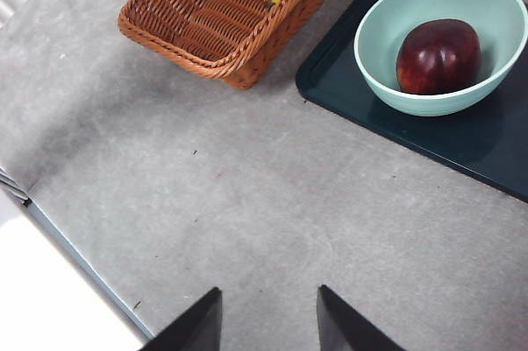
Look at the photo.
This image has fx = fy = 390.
Query: Is the part of the dark tray seen at x=489, y=141 lost if only the left half of the frame is kept?
Result: Yes.
Query: Hooking the dark tray seen at x=489, y=141 and towing it leftward across the picture would take it which way, away from the centre or toward the centre?
Result: Toward the centre.
